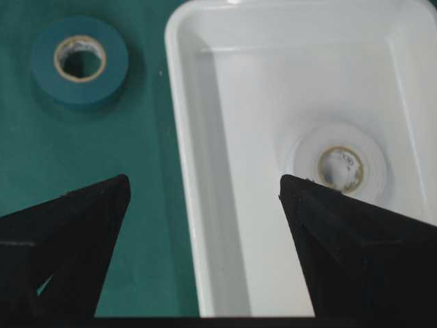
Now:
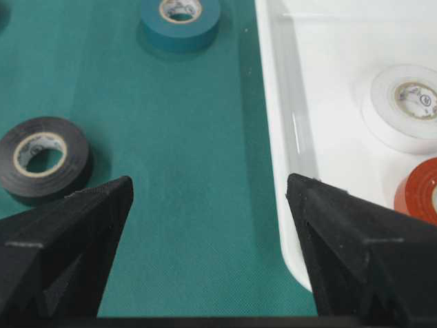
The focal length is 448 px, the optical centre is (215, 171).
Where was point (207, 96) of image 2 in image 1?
[123, 169]
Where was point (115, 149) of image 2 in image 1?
hidden
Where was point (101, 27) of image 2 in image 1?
out of view
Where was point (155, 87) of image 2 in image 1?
[63, 164]
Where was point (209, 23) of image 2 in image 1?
[117, 78]
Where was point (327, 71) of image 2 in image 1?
[250, 124]
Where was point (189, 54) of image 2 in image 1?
[98, 112]
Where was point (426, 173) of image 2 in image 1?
hidden
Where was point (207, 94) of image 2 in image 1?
[123, 167]
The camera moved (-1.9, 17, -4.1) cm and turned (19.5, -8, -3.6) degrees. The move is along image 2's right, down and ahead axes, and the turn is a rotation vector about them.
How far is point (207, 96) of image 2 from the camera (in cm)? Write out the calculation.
Same point in image 1: (123, 169)
Lens distortion: small
Corrected for the turn = (123, 169) rotated by (-19.5, 8, 3.6) degrees = (179, 322)
Parallax in y = 322 - 96 = 226 px
Pixels from centre = 322 - 171 = 151 px
Depth = (focal length · move down - pixels from centre · move ahead) / parallax = (448 · 17 - 151 · (-4.1)) / 226 = (7616 - (-619.1)) / 226 = 8235.1 / 226 = 36.4 cm
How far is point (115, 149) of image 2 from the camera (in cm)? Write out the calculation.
Same point in image 1: hidden, so can't triangulate
Depth by eye ≈ 33.5 cm
